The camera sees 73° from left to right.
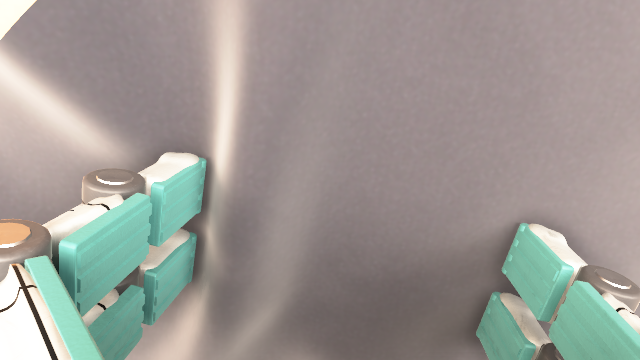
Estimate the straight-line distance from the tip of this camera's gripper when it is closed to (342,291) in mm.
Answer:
18

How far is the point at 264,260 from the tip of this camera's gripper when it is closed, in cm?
2.7

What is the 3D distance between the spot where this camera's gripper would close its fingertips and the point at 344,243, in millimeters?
5

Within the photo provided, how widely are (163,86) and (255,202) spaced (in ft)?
0.15

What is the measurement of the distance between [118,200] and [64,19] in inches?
2.04

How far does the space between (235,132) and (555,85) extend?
0.10 metres

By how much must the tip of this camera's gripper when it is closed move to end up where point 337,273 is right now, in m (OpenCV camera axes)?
(-0.002, 0.008, 0.008)

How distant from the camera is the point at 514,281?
0.460ft

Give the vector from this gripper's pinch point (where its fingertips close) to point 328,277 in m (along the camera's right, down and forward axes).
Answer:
(-0.005, 0.009, 0.009)

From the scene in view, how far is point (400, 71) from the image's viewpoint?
12.9 cm

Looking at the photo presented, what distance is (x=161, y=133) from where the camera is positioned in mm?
136

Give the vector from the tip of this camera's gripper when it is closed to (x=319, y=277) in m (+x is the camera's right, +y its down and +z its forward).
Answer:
(-0.008, 0.009, 0.009)

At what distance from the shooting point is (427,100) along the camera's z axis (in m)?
0.13

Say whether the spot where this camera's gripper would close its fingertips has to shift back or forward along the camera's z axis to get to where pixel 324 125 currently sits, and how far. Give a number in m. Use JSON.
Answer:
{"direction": "back", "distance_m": 0.018}

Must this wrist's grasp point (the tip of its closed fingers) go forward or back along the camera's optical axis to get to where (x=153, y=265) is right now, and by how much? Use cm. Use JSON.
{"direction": "back", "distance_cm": 2.0}

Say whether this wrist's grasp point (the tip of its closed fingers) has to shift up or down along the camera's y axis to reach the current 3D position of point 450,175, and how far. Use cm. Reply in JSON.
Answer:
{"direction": "up", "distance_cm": 2.7}

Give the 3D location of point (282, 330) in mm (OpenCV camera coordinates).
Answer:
(-14, 57, 164)

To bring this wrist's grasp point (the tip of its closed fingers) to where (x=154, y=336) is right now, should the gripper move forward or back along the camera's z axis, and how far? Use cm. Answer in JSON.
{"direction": "forward", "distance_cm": 2.0}

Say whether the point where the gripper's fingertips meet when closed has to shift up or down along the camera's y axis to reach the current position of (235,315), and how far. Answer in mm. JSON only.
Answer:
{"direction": "down", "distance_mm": 20}

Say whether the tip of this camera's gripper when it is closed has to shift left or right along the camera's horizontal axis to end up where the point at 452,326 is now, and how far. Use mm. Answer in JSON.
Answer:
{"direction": "right", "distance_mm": 42}
